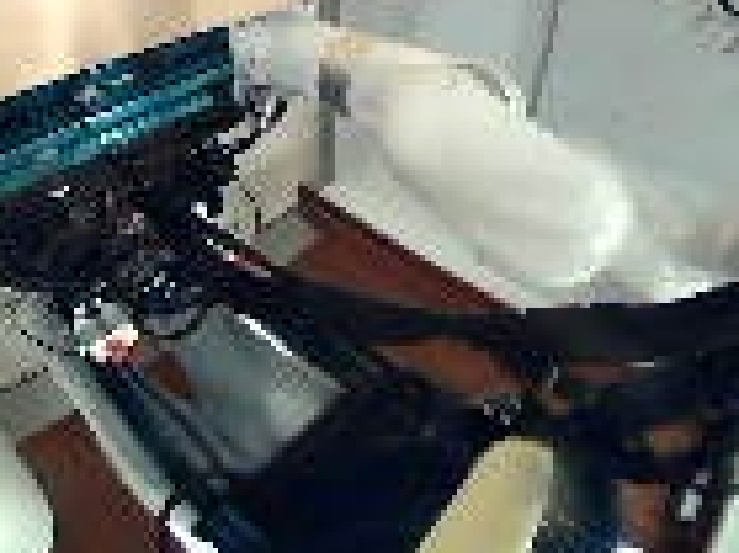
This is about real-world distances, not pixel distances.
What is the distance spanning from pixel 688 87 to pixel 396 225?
1.202 metres

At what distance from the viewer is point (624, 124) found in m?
0.944

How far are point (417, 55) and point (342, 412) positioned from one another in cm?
60.8

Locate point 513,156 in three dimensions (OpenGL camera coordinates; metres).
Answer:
(0.099, 0.074, -0.266)

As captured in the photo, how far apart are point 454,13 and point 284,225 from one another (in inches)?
48.94

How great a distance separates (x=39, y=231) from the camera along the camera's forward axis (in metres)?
0.372

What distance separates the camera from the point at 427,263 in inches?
66.92

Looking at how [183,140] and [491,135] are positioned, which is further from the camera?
[183,140]

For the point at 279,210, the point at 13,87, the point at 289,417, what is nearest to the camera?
the point at 13,87

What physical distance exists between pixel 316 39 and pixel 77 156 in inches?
11.21

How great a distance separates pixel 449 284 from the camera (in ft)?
5.488

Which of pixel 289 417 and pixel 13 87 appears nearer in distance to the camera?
pixel 13 87

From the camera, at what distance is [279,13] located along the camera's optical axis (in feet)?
1.278

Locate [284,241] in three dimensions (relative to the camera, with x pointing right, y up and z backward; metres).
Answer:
(-0.380, 0.144, -1.866)

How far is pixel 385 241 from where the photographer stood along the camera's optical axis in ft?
5.707

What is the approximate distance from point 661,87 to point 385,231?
118.6 centimetres

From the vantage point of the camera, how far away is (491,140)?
272mm

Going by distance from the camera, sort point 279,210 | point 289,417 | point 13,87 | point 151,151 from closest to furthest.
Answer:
1. point 13,87
2. point 151,151
3. point 289,417
4. point 279,210

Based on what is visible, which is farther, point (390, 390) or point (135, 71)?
point (390, 390)

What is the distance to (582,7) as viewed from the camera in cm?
79.0

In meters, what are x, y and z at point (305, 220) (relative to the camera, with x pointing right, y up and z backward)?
(-0.297, 0.253, -1.930)

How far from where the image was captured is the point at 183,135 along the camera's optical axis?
1.407 feet

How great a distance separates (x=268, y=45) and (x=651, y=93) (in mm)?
966
